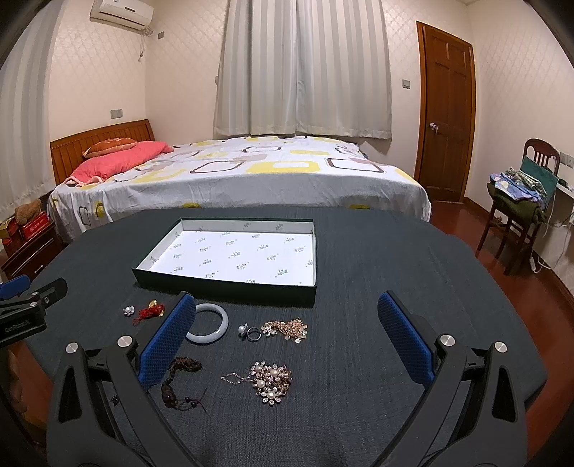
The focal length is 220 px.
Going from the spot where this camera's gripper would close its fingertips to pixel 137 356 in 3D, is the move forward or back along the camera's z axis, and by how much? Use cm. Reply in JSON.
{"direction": "back", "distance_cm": 7.3}

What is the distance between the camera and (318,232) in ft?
1.705

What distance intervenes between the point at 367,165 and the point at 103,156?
1604 mm

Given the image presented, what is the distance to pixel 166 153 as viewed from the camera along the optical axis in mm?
1592

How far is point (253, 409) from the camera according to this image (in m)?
0.176

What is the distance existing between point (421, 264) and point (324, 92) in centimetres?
181.6

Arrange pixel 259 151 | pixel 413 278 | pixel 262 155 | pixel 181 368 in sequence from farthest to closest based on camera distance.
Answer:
1. pixel 259 151
2. pixel 262 155
3. pixel 413 278
4. pixel 181 368

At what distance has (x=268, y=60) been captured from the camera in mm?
1539

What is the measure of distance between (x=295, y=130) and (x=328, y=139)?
0.313 m

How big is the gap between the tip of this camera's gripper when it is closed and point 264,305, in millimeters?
202

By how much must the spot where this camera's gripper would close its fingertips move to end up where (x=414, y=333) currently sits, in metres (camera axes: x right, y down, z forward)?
(0.050, 0.004, -0.059)

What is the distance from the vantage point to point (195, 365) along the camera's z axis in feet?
0.704

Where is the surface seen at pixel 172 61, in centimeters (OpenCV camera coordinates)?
(-120.8, -178.7, 157.9)

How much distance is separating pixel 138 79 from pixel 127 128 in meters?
0.639

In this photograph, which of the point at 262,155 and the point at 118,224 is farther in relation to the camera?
the point at 262,155

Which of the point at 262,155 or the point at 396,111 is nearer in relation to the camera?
the point at 262,155

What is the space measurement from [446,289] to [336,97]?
187.8 centimetres

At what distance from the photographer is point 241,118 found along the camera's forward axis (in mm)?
1848

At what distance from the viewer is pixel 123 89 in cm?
140.5

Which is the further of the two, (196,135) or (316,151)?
(196,135)

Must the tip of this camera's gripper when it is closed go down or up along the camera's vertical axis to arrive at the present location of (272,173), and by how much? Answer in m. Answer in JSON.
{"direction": "up", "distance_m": 0.225}

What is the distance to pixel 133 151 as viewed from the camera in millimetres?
1270

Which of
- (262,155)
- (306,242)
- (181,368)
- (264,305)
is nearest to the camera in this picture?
(181,368)

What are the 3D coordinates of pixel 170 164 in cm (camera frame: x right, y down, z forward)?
(-64.5, -37.4, 107.1)

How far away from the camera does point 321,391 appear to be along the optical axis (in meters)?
0.195

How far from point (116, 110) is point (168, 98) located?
0.591 m

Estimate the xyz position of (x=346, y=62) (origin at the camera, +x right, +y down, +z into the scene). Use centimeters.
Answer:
(52.5, -149.8, 149.2)
